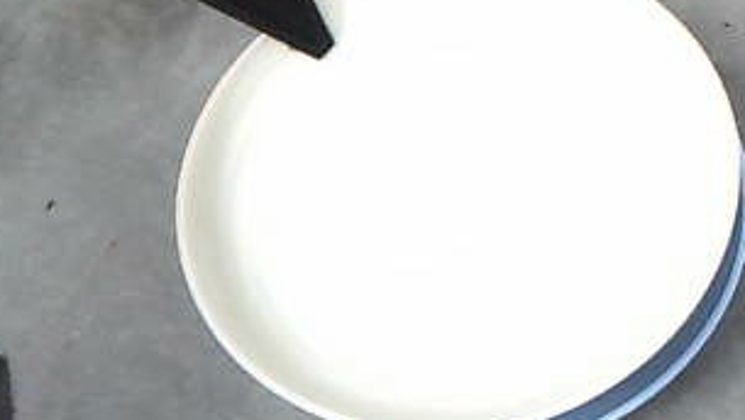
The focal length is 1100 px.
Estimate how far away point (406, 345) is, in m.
0.40
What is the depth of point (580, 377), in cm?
37.0
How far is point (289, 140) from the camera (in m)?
0.45
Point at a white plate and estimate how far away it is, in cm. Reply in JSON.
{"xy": [450, 223], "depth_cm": 42.2}
